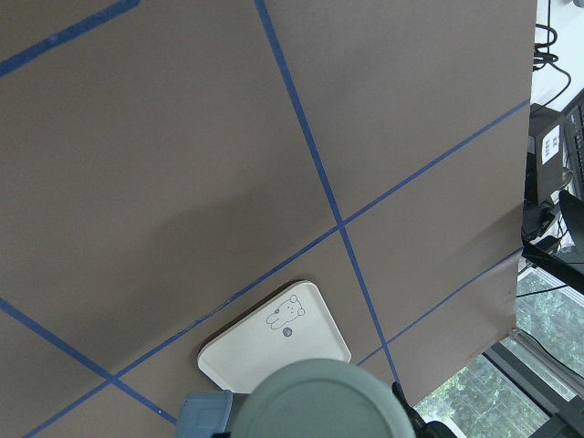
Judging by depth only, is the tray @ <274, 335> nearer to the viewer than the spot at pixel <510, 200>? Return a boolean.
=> true
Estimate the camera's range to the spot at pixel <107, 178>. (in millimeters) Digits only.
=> 444
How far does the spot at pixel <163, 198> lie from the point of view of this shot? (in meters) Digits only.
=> 0.487
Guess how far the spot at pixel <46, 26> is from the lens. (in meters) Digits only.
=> 0.352
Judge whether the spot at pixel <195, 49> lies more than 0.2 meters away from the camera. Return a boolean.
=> true
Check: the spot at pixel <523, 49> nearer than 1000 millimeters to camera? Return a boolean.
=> true
